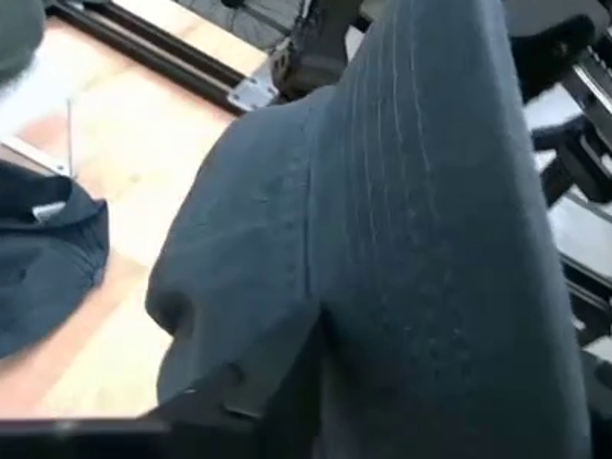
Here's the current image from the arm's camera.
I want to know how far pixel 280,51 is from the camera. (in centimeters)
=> From the lens, pixel 280,51 is about 69.6 centimetres away.
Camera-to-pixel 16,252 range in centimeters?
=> The distance between the camera and pixel 16,252 comes out to 48.0 centimetres.
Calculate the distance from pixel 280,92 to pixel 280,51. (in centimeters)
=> As the crow flies, pixel 280,92 to pixel 280,51 is 5.7 centimetres.
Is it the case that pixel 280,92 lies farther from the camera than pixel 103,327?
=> yes
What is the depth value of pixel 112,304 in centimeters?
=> The distance between the lens and pixel 112,304 is 51.1 centimetres.
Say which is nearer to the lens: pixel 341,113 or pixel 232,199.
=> Of pixel 232,199 and pixel 341,113, the one nearer the lens is pixel 341,113.
